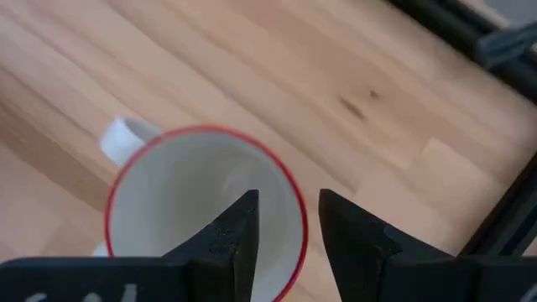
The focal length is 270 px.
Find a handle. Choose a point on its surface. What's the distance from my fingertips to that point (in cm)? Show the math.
Where the fingertips would meet: at (291, 198), depth ≈ 10.9 cm
Handle: at (129, 132), depth ≈ 22.3 cm
Forward = object depth - fingertip depth = 22.3 - 10.9 = 11.4 cm
Right of the fingertips ≈ -12.3 cm
Down from the fingertips ≈ -3.5 cm
Distance = √(forward² + right² + down²) = √(11.4² + (-12.3)² + (-3.5)²) = 17.1 cm
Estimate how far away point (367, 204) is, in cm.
21.6
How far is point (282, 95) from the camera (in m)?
0.220
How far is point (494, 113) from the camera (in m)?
0.214
